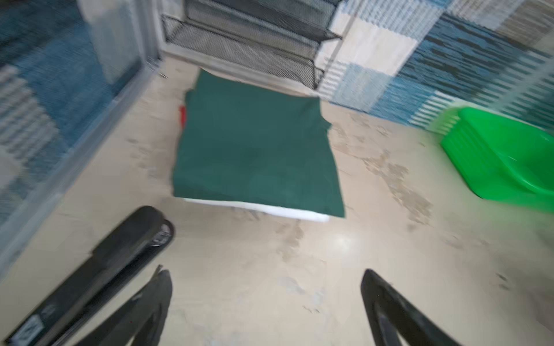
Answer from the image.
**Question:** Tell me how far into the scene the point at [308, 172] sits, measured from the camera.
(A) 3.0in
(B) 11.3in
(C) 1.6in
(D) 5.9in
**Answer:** B

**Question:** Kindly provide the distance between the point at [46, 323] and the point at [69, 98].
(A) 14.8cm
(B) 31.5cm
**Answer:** B

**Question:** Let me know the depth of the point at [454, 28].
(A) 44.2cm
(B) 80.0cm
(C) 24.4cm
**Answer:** A

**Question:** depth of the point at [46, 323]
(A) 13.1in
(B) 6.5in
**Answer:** B

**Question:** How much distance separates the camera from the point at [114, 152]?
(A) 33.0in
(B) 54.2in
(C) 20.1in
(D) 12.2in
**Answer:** D

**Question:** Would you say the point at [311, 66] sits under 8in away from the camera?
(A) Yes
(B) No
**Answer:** B

